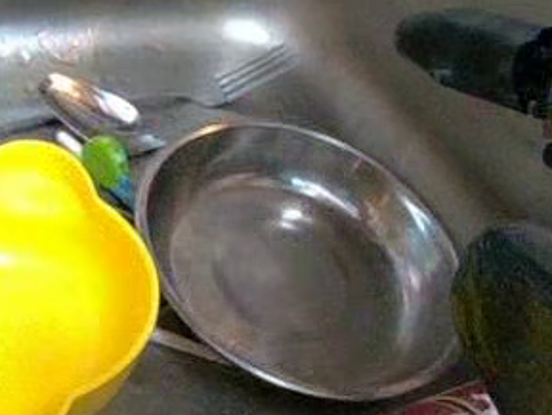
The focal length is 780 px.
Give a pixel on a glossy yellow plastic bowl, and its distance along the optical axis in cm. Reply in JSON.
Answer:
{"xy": [37, 308], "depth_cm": 29.9}

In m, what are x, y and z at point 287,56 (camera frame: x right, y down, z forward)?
(0.006, -0.092, 0.477)

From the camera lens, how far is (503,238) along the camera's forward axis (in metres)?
0.101

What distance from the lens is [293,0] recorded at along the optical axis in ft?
1.547

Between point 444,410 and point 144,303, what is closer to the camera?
point 444,410

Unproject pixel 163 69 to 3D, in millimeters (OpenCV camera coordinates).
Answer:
(-67, -80, 446)

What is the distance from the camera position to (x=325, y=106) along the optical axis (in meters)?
0.466

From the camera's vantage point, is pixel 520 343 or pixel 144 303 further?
pixel 144 303

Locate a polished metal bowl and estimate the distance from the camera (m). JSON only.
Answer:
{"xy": [304, 261], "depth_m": 0.387}

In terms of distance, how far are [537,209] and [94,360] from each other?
0.771 ft

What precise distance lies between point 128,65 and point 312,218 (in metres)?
0.138

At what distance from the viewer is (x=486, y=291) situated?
100 mm

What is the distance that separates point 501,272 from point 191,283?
0.868 feet

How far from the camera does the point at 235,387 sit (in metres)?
0.331

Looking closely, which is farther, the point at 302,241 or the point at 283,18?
the point at 283,18

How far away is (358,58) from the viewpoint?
46.9 cm

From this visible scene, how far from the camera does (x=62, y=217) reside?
1.010ft

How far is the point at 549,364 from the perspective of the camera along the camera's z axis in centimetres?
8.8

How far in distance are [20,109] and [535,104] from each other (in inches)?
9.85
